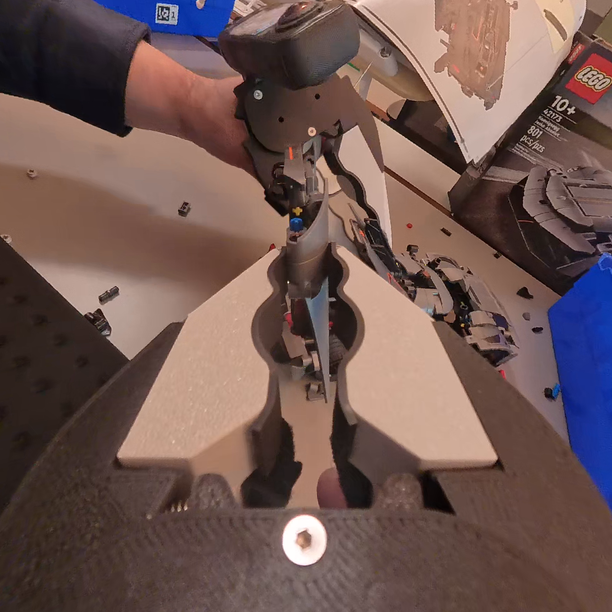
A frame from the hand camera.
<question>how far is the spot at pixel (552, 99) from the spot at pixel (316, 148) in real life
(in meters)</question>
<answer>0.375</answer>
<question>Is the spot at pixel (331, 4) further away from the camera than the spot at pixel (120, 300)?</question>
<answer>no</answer>
<question>What's the distance to the spot at pixel (552, 99) from the camera position? (in meters)</question>
<answer>0.441</answer>
<question>What's the camera's distance to the spot at pixel (600, 305)? (in meters)</question>
<answer>0.412</answer>
<question>How far is the spot at pixel (600, 305) away from the spot at pixel (385, 344)? (in meters)</question>
<answer>0.450</answer>
<question>Work out whether the spot at pixel (187, 495) or the spot at pixel (385, 344) is the more distant one.</question>
<answer>spot at pixel (385, 344)</answer>
